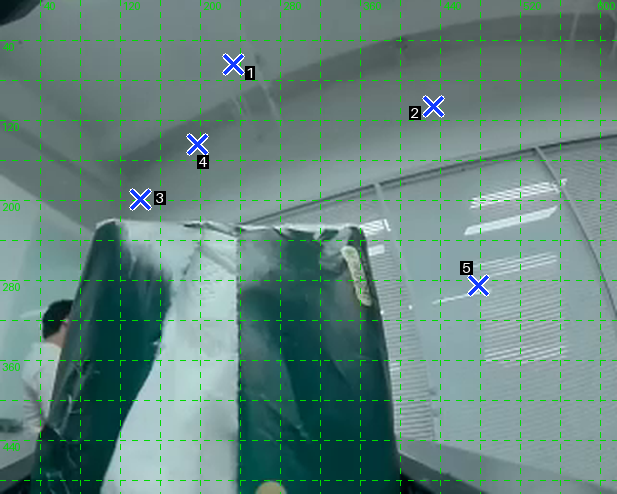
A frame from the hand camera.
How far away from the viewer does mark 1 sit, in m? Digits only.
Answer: 1.98
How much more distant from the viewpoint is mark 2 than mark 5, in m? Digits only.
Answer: 0.61
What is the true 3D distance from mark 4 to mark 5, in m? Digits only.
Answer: 2.40
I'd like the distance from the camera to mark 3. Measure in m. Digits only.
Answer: 2.35
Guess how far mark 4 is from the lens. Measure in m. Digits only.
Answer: 2.50
